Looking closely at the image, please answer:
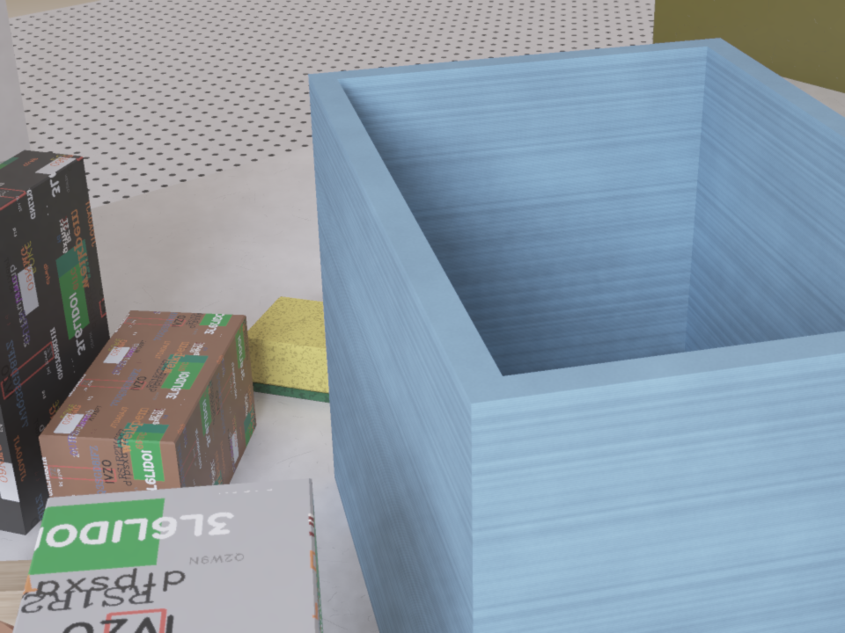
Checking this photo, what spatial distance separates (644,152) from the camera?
65.0cm

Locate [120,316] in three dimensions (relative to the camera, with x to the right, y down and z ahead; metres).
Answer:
(-0.199, 0.000, 0.881)

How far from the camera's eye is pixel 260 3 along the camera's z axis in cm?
513.3

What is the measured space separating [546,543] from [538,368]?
1.057ft

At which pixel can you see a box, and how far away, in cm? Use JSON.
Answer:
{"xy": [156, 408], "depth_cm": 63.7}

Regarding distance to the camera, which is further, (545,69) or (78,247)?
(78,247)

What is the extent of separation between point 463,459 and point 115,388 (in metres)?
0.332

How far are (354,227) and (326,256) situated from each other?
0.106 metres

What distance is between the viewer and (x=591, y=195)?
2.145ft

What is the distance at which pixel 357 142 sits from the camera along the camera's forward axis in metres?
0.525

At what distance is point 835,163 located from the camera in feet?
1.724

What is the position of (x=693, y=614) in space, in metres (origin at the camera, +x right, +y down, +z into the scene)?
(0.080, 0.088, 0.397)

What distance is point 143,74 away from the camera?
433.7 cm

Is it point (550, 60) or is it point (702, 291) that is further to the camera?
point (702, 291)

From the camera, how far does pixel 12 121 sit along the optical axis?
11.860 ft

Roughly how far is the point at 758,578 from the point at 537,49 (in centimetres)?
420.7

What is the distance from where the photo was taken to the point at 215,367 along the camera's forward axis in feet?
2.204

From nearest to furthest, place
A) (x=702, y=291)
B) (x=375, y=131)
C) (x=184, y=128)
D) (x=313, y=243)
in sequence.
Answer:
1. (x=375, y=131)
2. (x=702, y=291)
3. (x=313, y=243)
4. (x=184, y=128)
